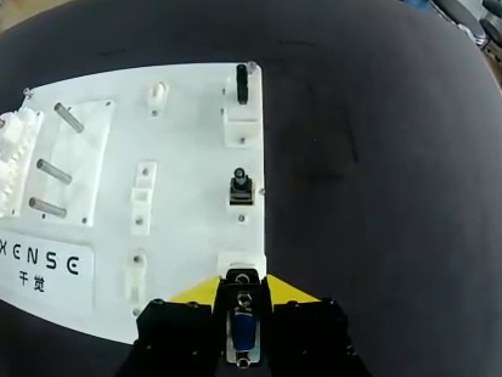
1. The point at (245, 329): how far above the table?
3.6 in
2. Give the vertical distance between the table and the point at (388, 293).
0.0 in
